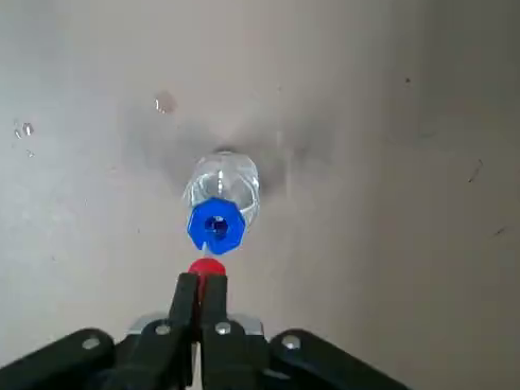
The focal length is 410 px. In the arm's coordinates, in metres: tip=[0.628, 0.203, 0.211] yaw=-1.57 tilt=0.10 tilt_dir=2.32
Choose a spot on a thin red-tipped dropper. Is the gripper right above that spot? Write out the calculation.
Thin red-tipped dropper: at (206, 268)
Going straight down, the gripper lands at: (225, 209)
Error right in the picture ~ 0.000 m
Error up in the picture ~ 0.008 m (measured in the arm's xy plane; from this camera angle, the point appears below the landing spot)
Picture right, in the arm's axes = (cos(yaw), sin(yaw)) = (cos(-1.57), sin(-1.57)) = (0.001, -1.000)
Picture up, in the arm's axes = (-sin(yaw), cos(yaw)) = (1.000, 0.001)
Move = error right * picture right + error up * picture up = 0.000 * (0.001, -1.000) + 0.008 * (1.000, 0.001) = (0.008, 0.000) m
Goal = tip + move = (0.628, 0.203) + (0.008, 0.000) = (0.636, 0.203) m
Length of the move = sqrt(0.008**2 + 0.000**2) = 0.008 m
Lined up (within 0.02 m)? 0.008 < 0.02, so yes
